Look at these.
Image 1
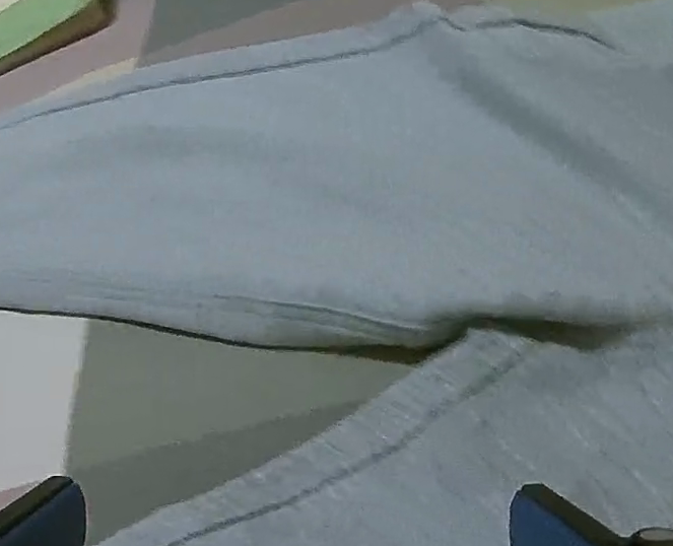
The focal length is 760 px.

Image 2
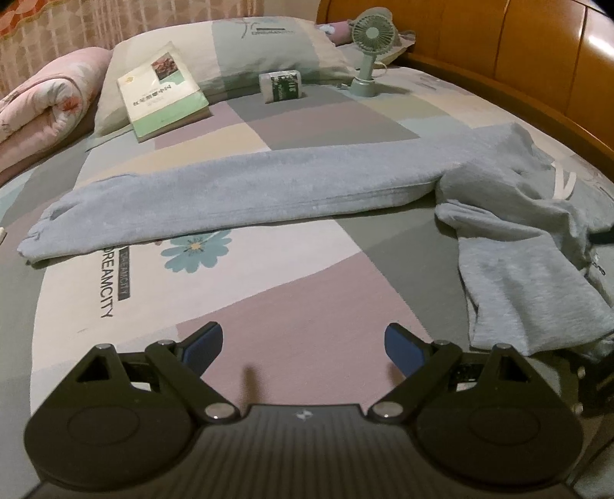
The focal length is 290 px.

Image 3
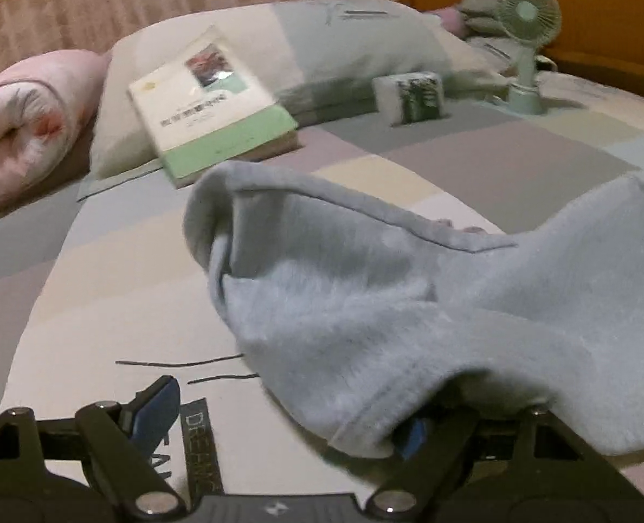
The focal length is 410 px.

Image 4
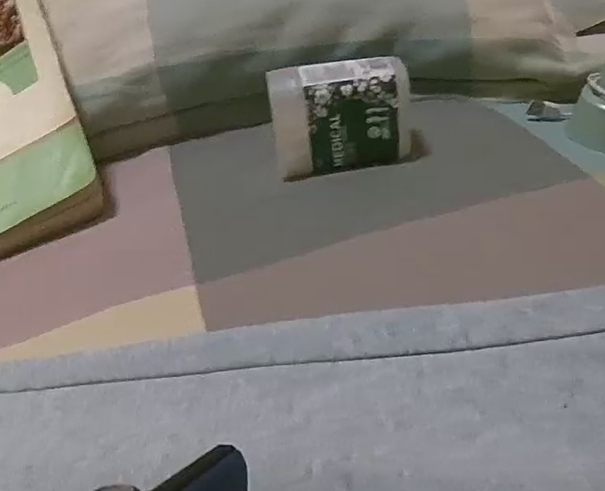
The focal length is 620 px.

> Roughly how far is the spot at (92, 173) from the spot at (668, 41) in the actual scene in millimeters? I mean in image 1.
Approx. 340 mm.
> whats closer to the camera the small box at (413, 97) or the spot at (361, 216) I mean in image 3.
The spot at (361, 216).
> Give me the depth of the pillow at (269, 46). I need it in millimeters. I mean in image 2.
Approx. 554 mm.
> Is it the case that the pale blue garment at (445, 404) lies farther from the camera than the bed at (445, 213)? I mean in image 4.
No.
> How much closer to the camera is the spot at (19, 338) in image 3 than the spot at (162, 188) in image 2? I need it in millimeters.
72 mm.
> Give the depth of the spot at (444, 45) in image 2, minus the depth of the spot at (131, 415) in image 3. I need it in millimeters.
596 mm.
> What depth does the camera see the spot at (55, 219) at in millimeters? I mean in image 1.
Approx. 410 mm.
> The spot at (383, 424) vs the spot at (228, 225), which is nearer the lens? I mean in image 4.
The spot at (383, 424).
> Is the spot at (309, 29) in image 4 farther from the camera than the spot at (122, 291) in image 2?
Yes.
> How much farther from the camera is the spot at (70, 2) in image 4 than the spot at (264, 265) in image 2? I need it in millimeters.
189 mm.
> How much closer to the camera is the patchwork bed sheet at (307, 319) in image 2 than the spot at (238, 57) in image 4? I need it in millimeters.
234 mm.
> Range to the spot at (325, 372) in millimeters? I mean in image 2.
Approx. 180 mm.
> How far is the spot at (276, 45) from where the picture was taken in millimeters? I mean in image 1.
Approx. 467 mm.
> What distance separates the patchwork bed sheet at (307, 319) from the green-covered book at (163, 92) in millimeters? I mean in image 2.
Approx. 584 mm.
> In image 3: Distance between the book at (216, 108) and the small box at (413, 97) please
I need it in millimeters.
Approx. 255 mm.
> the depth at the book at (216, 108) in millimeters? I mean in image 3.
Approx. 492 mm.
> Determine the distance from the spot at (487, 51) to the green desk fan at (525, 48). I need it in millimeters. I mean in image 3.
Approx. 367 mm.
